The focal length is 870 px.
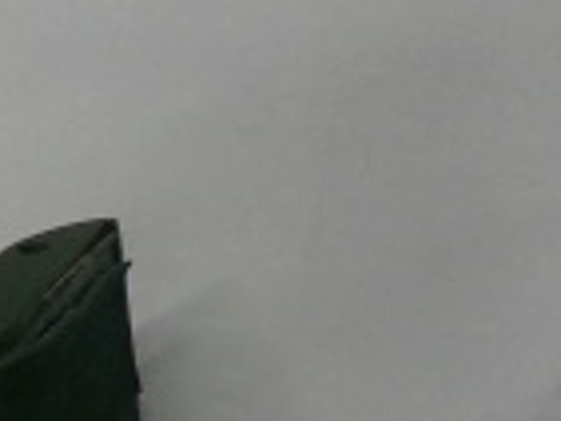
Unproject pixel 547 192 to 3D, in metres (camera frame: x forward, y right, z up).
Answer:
(0.115, 0.037, 0.003)

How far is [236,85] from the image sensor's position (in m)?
0.131

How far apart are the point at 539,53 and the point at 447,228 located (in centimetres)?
3.3

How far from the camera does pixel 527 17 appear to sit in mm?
131

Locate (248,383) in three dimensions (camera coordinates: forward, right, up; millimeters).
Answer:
(107, -4, -21)

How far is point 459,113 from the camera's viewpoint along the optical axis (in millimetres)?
124

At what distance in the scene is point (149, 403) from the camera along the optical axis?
10.7cm

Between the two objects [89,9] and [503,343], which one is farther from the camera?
[89,9]

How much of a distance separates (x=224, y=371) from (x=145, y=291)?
0.016 meters

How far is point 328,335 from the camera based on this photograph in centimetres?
10.9

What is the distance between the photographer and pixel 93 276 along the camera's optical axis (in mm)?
88

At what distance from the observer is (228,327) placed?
0.364 ft

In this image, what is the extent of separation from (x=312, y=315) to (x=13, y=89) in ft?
0.189

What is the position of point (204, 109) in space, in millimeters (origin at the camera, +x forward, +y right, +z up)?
(129, -10, 14)

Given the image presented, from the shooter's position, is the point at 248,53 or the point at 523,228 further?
the point at 248,53

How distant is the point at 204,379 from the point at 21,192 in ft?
0.126

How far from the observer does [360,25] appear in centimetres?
13.4

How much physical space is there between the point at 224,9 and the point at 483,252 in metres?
0.057

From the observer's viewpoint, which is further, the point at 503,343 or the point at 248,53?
the point at 248,53

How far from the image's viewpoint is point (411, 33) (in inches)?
5.20

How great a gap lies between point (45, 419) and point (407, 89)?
0.073 m
